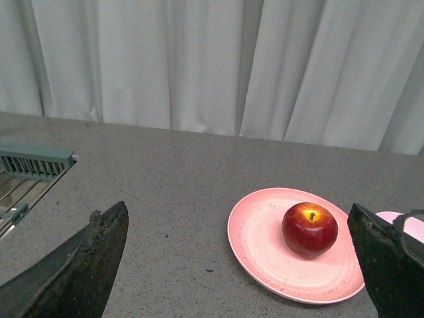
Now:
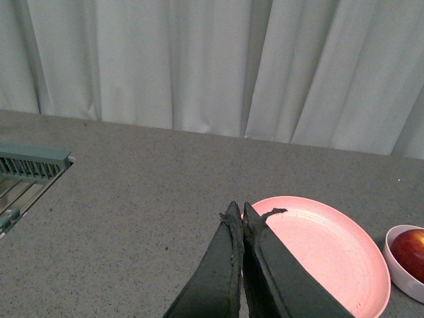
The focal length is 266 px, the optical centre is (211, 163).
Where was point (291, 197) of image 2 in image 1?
[282, 189]
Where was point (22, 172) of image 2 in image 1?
[27, 171]
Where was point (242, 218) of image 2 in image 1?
on the gripper
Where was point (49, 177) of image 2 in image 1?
[53, 175]
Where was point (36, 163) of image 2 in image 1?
[41, 162]
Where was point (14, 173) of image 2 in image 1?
[20, 172]
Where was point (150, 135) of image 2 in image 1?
[149, 135]
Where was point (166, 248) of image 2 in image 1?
[166, 236]
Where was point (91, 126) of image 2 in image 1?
[93, 127]
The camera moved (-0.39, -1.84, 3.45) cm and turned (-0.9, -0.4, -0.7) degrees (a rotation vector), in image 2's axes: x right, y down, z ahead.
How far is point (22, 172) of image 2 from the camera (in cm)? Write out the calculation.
In image 1: (27, 171)
Lens distortion: small
With the camera's turn undone = (27, 171) rotated by (0.9, 0.4, 0.7) degrees = (30, 165)
Disparity in x = 30 - 22 = 8 px, too small to triangulate
Depth by eye ≈ 63.1 cm
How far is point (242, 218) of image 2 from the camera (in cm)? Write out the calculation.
In image 1: it moves with the camera, so can't triangulate
Depth by eye ≈ 9.2 cm
